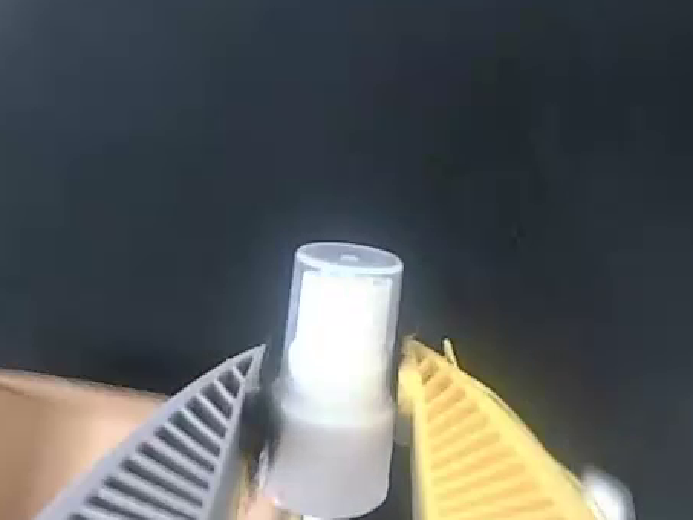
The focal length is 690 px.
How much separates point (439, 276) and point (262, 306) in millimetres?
97

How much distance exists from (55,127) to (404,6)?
0.269 m

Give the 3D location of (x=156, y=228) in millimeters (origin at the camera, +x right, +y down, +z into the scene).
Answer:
(-117, -19, 430)

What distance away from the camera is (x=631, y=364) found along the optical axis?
0.305 metres

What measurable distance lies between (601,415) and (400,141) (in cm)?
19.1

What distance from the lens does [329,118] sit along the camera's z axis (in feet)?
1.421

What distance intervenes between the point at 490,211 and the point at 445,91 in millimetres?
93

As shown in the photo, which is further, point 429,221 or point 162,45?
point 162,45

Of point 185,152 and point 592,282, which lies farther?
point 185,152

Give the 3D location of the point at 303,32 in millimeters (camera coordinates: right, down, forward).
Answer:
(-30, -157, 482)

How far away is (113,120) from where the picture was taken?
1.642 feet

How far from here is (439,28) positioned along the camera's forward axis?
444mm

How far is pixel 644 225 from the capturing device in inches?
13.18

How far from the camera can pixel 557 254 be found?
0.342m

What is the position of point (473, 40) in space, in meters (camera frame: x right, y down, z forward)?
(0.078, -0.135, 0.430)

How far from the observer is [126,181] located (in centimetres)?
46.3

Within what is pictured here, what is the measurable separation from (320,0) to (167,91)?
12.6 cm

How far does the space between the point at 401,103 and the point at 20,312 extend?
26.6 centimetres

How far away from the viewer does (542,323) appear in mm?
326

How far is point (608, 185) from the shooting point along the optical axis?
0.352 meters
